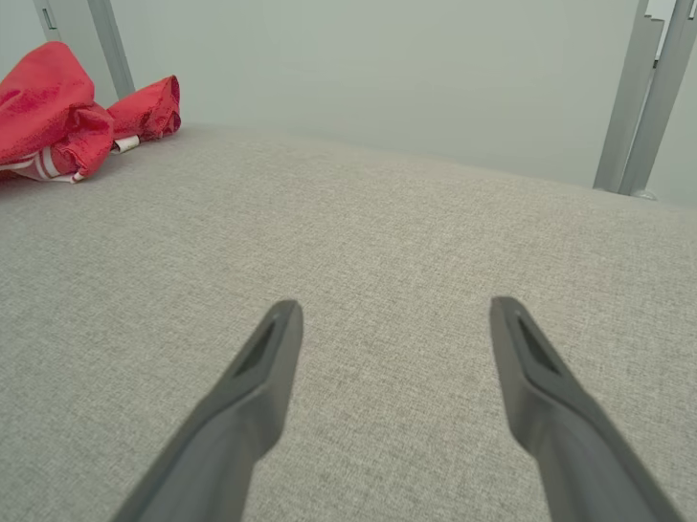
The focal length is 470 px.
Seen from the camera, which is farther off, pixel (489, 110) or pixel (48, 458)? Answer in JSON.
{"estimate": "pixel (489, 110)"}
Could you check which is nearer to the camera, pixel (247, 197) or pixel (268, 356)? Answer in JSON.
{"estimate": "pixel (268, 356)"}
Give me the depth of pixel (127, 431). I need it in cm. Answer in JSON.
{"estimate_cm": 22.0}
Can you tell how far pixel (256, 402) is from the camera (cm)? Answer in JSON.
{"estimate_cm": 8.0}
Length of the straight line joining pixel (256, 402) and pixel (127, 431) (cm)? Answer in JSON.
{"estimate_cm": 17.3}
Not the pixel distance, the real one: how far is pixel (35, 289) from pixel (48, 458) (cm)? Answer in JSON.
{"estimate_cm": 13.8}
